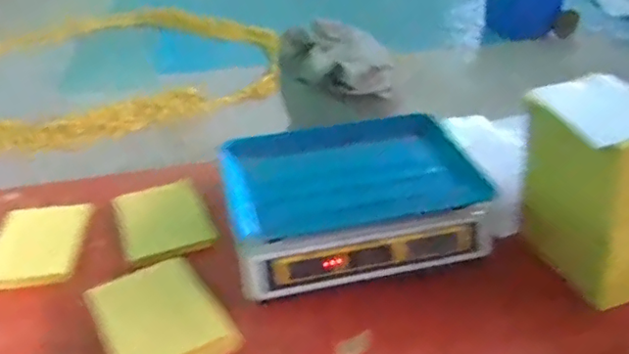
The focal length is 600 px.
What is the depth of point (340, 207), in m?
0.75
